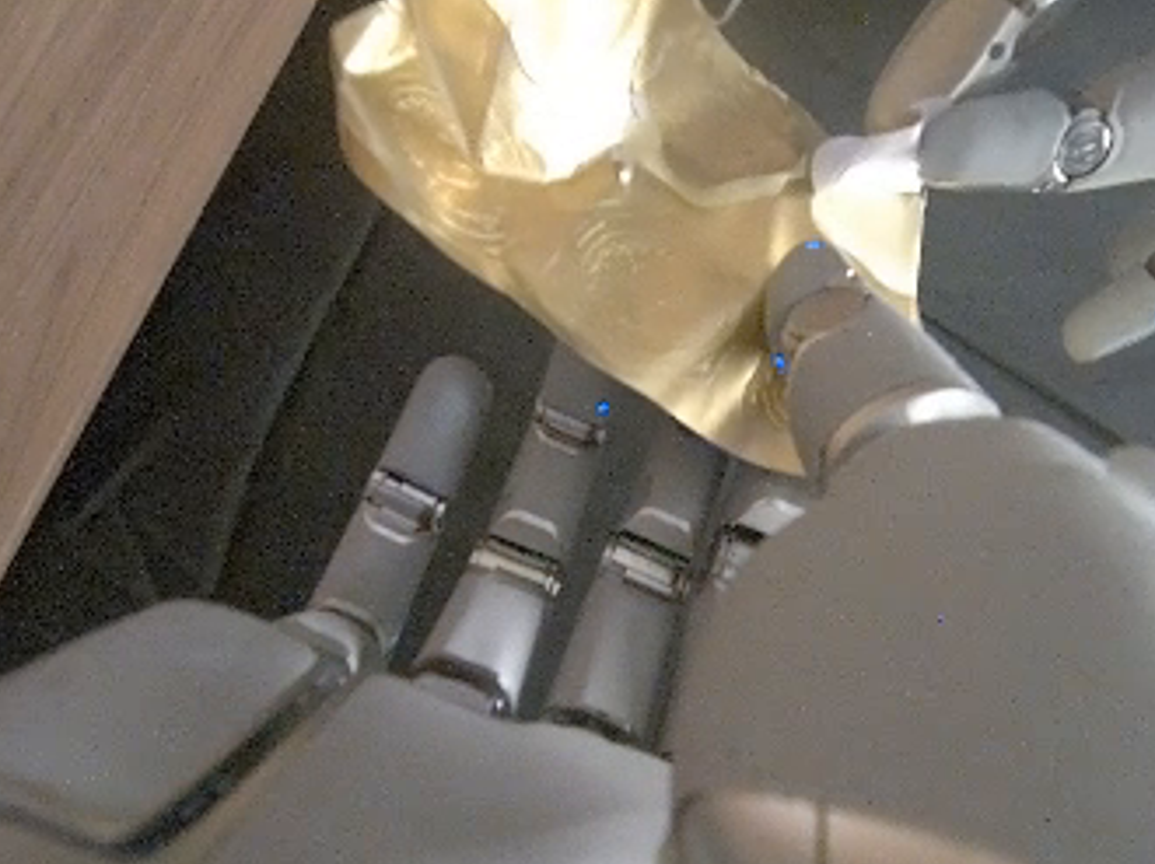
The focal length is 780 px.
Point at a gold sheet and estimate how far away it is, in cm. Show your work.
Location: (572, 169)
Edge pixels: (524, 305), (722, 39)
Size in pixels = sqrt((722 - 524)^2 + (305 - 39)^2) = 332 px
Actual size ≈ 5.6 cm
Depth = focal length * actual size / size in pixels = 780 * 5.6 / 332 = 13.2 cm
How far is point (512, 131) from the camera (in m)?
0.12
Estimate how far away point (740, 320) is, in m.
0.13
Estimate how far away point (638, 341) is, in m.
0.13
